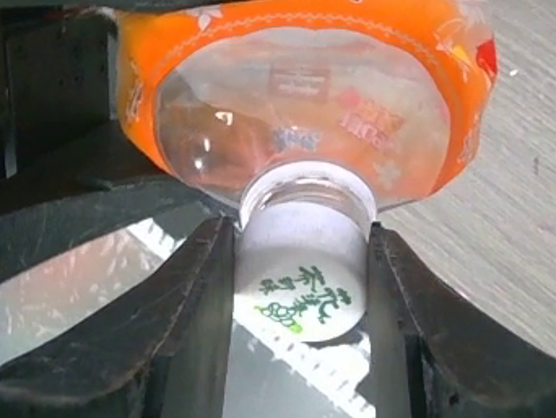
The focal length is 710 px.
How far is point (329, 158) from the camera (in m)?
0.17
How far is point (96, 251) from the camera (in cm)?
54.5
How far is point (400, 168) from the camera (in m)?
0.19
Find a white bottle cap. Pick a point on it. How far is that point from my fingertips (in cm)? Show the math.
Where the fingertips would meet: at (300, 238), depth ~ 14.9 cm
White bottle cap: at (303, 241), depth ~ 13.8 cm
Forward = object depth - fingertip depth = 13.8 - 14.9 = -1.1 cm
Right of the fingertips ~ 0.1 cm
Down from the fingertips ~ -0.1 cm
Straight-line distance = sqrt(forward**2 + right**2 + down**2) = sqrt((-1.1)**2 + 0.1**2 + (-0.1)**2) = 1.1 cm
